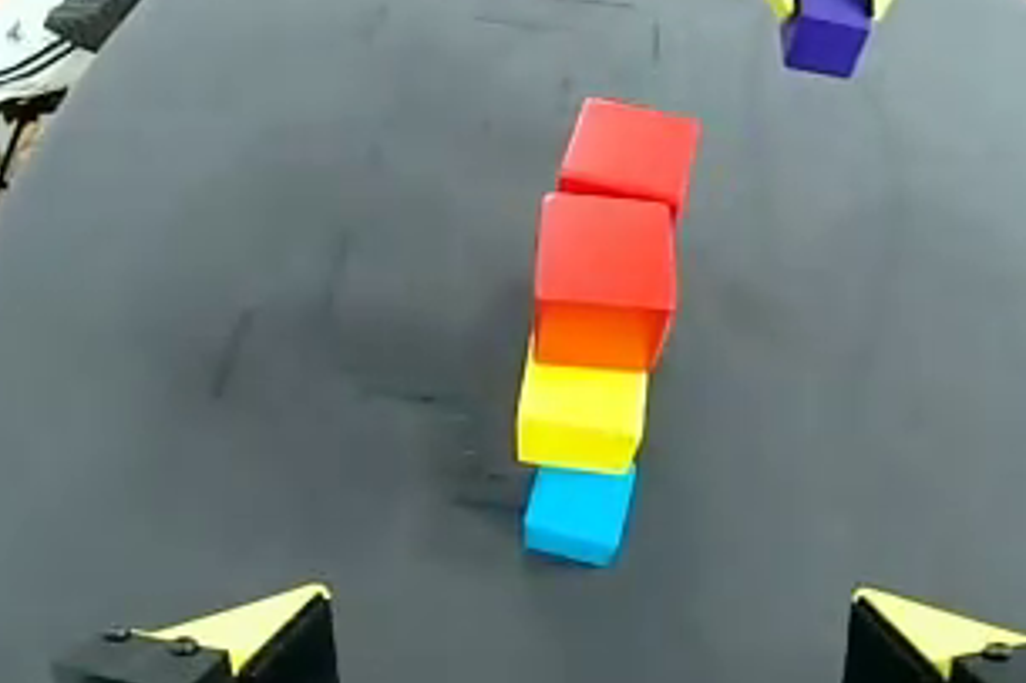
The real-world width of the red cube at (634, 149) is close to thirty-one millimetres.
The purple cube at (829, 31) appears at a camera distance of two hundred fifty-seven millimetres.
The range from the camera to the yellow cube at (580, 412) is one hundred seventy-one millimetres.
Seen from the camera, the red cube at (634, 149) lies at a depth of one hundred seventy-five millimetres.
